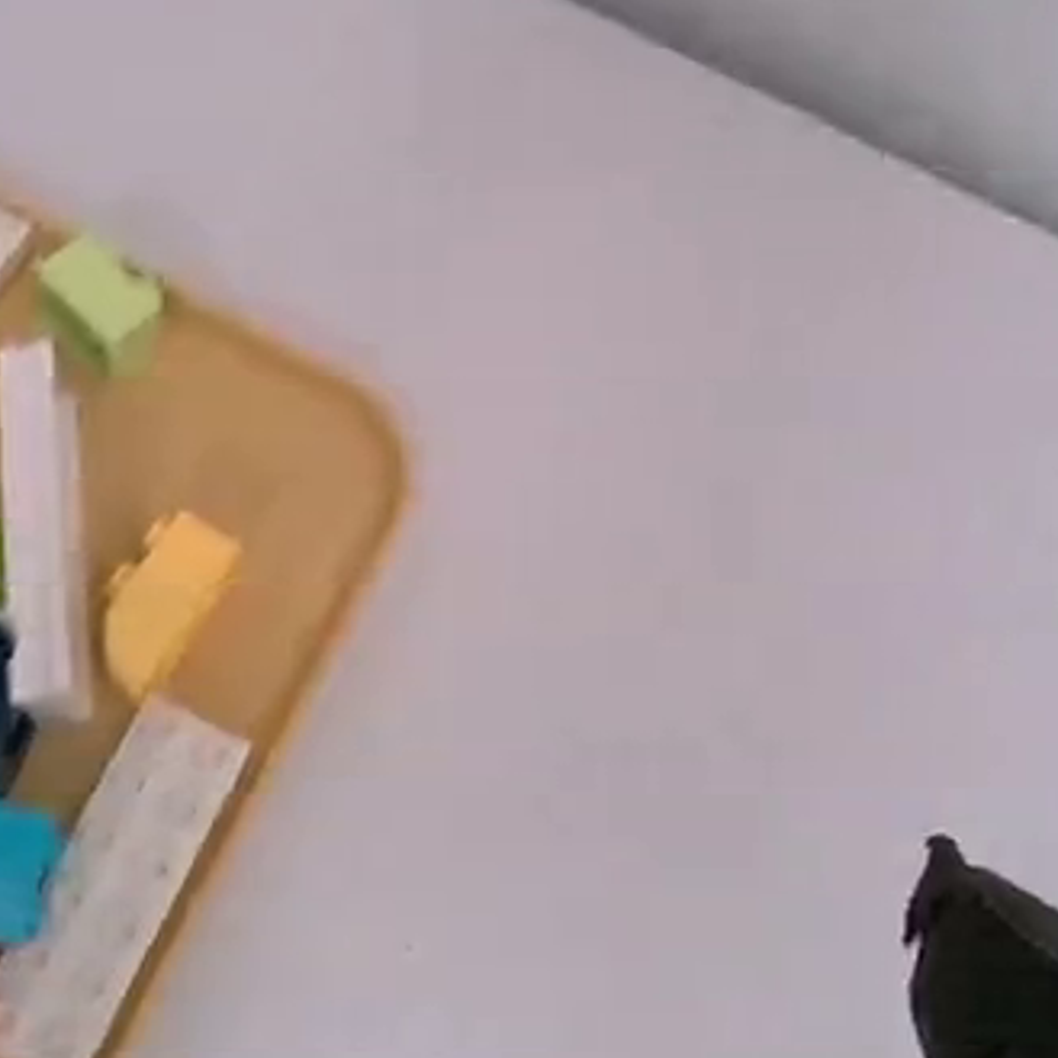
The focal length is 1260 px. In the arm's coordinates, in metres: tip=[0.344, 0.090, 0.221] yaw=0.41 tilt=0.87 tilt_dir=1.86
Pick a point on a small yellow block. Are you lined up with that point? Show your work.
Small yellow block: pixel (165, 599)
Where the gripper would land if it went straight down: (208, 1001)
Gap right in the picture ≈ -0.016 m
Gap up in the picture ≈ 0.098 m
Picture right, in the arm's axes = (cos(yaw), sin(yaw)) = (cos(0.41), sin(0.41)) = (0.917, 0.399)
Picture up, in the arm's axes = (-sin(yaw), cos(yaw)) = (-0.399, 0.917)
Move = gap right · picture right + gap up · picture up = -0.016 · (0.917, 0.399) + 0.098 · (-0.399, 0.917) = (-0.054, 0.083) m
New position = tip + move = (0.344, 0.090) + (-0.054, 0.083) = (0.290, 0.173) m
Distance to move = √((-0.054)² + 0.083²) = 0.099 m
Lined up (within 0.02 m)? 0.099 ≥ 0.02, so no
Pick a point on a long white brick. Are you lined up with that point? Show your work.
Long white brick: pixel (117, 895)
Where the gripper would land if it went straight down: (208, 1001)
Gap right in the picture ≈ -0.025 m
Gap up in the picture ≈ 0.025 m
Picture right, in the arm's axes = (cos(yaw), sin(yaw)) = (cos(0.41), sin(0.41)) = (0.917, 0.399)
Picture up, in the arm's axes = (-sin(yaw), cos(yaw)) = (-0.399, 0.917)
Move = gap right · picture right + gap up · picture up = -0.025 · (0.917, 0.399) + 0.025 · (-0.399, 0.917) = (-0.033, 0.013) m
New position = tip + move = (0.344, 0.090) + (-0.033, 0.013) = (0.311, 0.103) m
Distance to move = √((-0.033)² + 0.013²) = 0.035 m
Lined up (within 0.02 m)? 0.035 ≥ 0.02, so no
